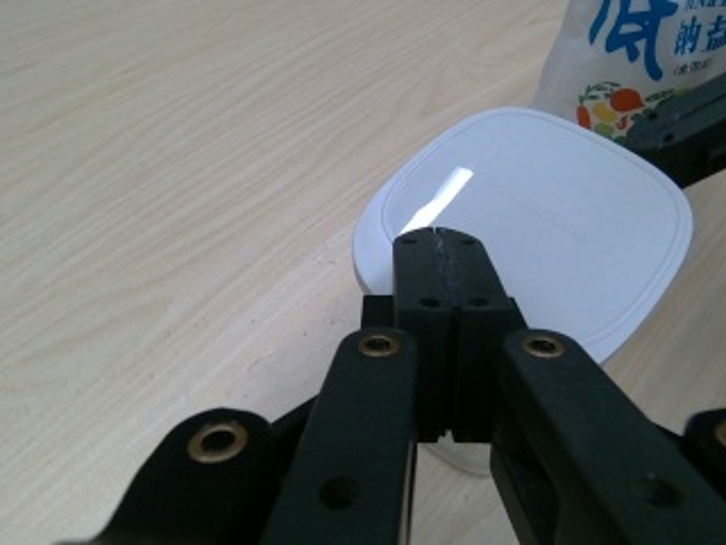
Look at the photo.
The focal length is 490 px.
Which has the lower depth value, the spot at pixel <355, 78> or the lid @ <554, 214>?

the lid @ <554, 214>

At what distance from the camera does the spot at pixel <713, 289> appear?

24.9 cm

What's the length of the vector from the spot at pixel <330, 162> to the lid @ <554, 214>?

20.9 cm

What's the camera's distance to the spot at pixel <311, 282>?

25.8 cm

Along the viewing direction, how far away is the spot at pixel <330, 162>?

30.9 cm

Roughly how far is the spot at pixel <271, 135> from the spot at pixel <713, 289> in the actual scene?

27.7 cm

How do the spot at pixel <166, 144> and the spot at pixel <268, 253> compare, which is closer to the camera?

the spot at pixel <268, 253>

